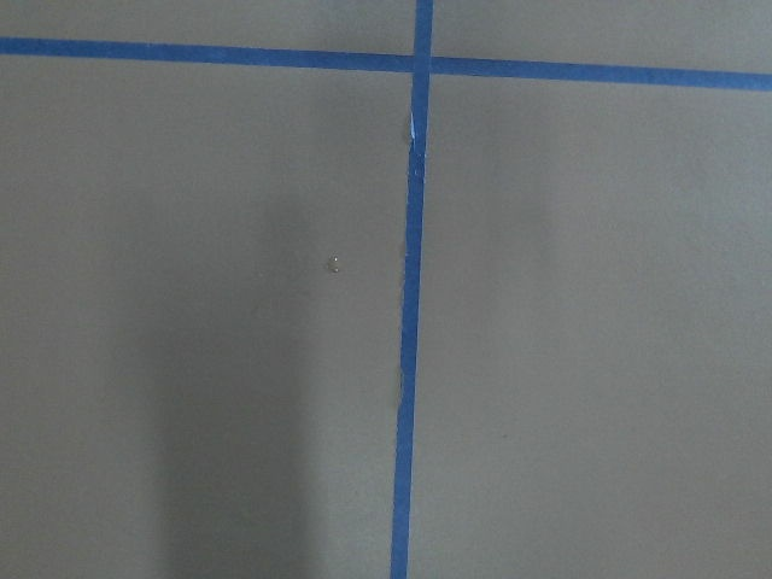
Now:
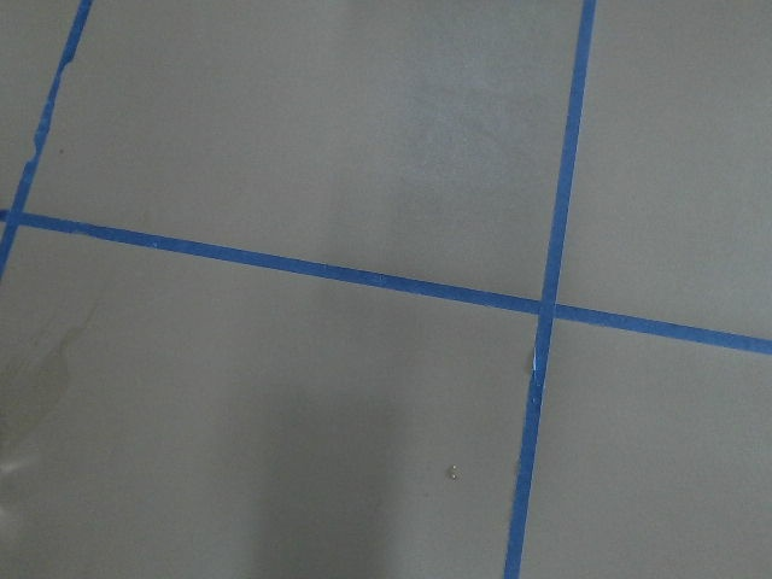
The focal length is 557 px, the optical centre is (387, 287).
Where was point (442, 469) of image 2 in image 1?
[320, 264]
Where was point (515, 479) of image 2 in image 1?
[403, 262]
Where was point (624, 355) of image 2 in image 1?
[513, 107]
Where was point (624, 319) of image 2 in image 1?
[511, 65]
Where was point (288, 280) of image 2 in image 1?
[107, 69]
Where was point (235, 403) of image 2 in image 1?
[70, 224]
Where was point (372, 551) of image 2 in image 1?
[254, 361]
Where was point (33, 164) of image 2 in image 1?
out of view
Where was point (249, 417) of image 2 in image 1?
[89, 238]
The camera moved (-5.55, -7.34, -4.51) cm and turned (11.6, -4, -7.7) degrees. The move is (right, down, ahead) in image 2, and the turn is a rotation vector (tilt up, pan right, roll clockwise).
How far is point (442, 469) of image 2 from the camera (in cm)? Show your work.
In image 1: (320, 264)
Lens distortion: small
Without the rotation = (320, 264) rotated by (-11.6, 4, 7.7) degrees = (355, 371)
Disparity in y = 371 - 469 = -98 px
Pixels from centre = 371 - 287 = 84 px
Depth = (focal length * move down - pixels from centre * move ahead) / disparity = (557 * (-7.34) - 84 * (-4.51)) / (-98) = (-4088.38 - (-378.84)) / (-98) = -3709.54 / (-98) = 37.9 cm
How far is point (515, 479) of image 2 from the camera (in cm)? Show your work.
In image 1: (403, 262)
Lens distortion: small
Without the rotation = (403, 262) rotated by (-11.6, 4, 7.7) degrees = (438, 380)
Disparity in y = 380 - 479 = -99 px
Pixels from centre = 380 - 287 = 93 px
Depth = (focal length * move down - pixels from centre * move ahead) / disparity = (557 * (-7.34) - 93 * (-4.51)) / (-99) = (-4088.38 - (-419.43)) / (-99) = -3668.95 / (-99) = 37.1 cm
